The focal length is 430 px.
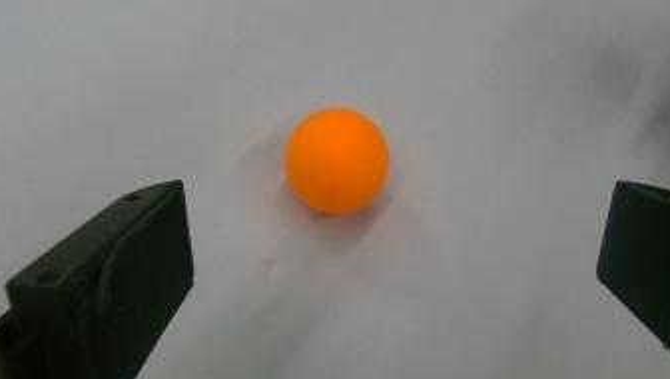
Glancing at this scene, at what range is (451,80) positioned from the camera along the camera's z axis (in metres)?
0.225

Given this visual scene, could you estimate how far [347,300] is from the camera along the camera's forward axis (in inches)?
6.36

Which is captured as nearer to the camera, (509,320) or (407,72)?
(509,320)

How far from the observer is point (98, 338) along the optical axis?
64 mm

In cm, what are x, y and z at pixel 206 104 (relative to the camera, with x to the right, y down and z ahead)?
(-5.7, -3.8, 19.4)

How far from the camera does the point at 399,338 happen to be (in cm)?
15.7

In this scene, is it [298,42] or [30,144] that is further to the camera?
[298,42]

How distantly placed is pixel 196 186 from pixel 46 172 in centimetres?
5.6

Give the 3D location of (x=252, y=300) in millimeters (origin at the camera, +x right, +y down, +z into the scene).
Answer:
(-30, 40, 156)

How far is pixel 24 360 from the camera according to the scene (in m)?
0.058

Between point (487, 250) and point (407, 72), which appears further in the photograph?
point (407, 72)

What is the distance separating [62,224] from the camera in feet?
0.523

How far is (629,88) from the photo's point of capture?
9.64 inches

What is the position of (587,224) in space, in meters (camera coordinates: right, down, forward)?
(0.117, 0.016, 0.195)

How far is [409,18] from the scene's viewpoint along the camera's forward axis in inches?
9.53

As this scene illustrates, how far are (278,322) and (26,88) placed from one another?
0.145 m

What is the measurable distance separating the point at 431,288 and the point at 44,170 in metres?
0.157

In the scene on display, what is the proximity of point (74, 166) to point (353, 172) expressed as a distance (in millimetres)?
110

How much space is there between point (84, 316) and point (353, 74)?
0.178 m

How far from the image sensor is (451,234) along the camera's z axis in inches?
7.16

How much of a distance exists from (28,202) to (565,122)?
247mm
